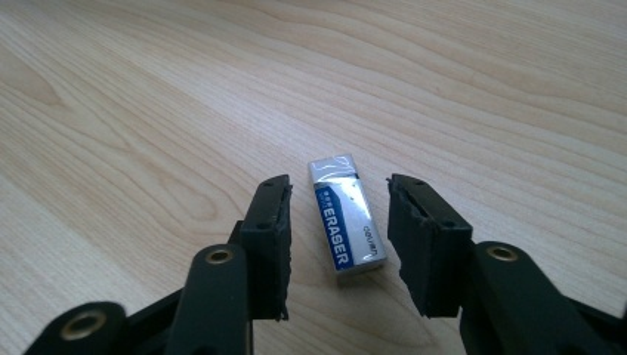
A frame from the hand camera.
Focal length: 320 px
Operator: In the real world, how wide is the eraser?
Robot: Side to side, the width of the eraser is about 0.7 inches.
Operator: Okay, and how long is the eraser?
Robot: In real life, the eraser is about 1.7 inches long.
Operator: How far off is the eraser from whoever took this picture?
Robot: From the lens, the eraser is about 4.2 inches away.
